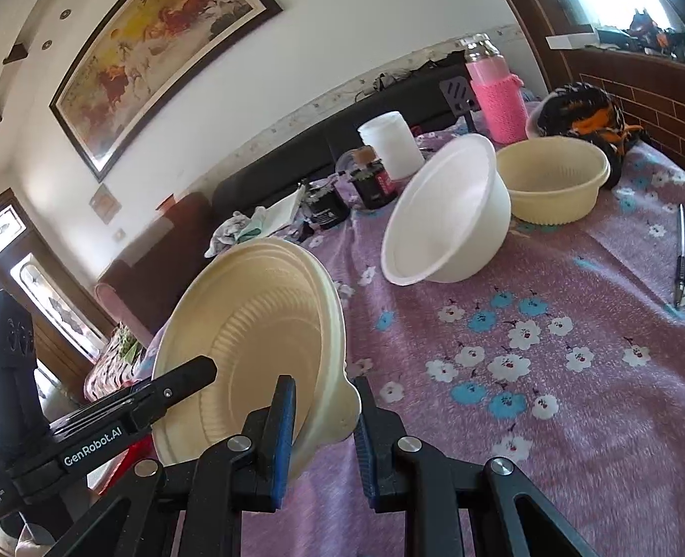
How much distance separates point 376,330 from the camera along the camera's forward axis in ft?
0.86

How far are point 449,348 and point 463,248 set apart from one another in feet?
0.24

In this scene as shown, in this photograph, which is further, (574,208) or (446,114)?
(446,114)

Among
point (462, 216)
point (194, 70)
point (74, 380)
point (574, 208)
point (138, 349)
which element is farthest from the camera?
point (74, 380)

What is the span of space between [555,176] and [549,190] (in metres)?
0.02

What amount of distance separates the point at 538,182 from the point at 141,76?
2252 mm

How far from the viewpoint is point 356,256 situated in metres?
0.37

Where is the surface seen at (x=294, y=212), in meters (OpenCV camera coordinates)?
(-0.104, -0.147, 0.663)

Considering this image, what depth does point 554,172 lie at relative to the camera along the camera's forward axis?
0.28 meters

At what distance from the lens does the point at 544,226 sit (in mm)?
250

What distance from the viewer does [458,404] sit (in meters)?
0.17

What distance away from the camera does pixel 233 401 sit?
6.58 inches

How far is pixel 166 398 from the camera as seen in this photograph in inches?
5.37

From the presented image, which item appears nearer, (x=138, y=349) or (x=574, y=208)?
(x=574, y=208)

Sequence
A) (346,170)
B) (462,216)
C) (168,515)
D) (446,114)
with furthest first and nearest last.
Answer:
(446,114), (346,170), (462,216), (168,515)

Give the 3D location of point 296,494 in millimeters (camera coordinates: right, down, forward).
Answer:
(-29, 144, 167)

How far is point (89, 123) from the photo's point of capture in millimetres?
1538

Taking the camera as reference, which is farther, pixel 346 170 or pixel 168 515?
pixel 346 170

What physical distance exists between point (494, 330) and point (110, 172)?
8.744 ft

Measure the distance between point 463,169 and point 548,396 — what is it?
8.31 inches

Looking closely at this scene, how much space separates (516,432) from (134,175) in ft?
8.32

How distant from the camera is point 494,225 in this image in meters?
0.20

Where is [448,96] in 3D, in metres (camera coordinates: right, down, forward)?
(0.208, -0.350, 0.489)
